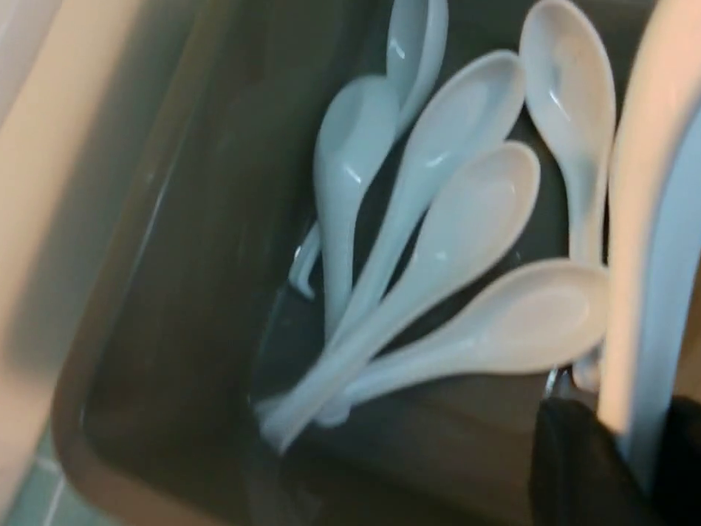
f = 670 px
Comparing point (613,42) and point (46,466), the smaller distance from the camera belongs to point (613,42).
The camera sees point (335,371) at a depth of 26.6 cm.
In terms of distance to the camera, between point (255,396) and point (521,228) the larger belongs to point (255,396).
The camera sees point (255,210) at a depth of 27.3 cm.
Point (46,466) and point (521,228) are 24.2 cm apart.
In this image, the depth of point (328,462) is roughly 27.8 cm.
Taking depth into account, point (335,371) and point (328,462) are 4.2 cm apart.
